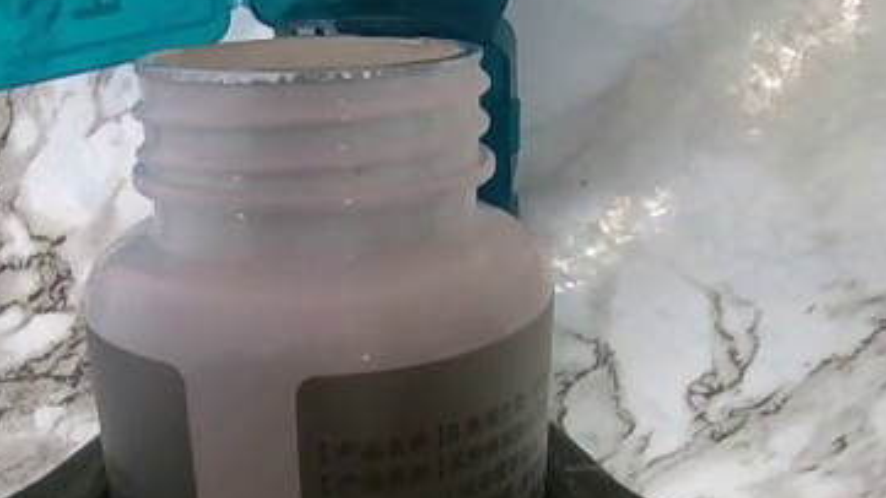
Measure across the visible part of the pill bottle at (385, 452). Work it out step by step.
True size ≈ 4.5 cm
Opposite edges: (106, 452), (543, 452)
Apparent size = 543 - 106 = 437 px
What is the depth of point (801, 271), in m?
0.171
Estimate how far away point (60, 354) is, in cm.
22.0
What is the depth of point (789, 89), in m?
0.154
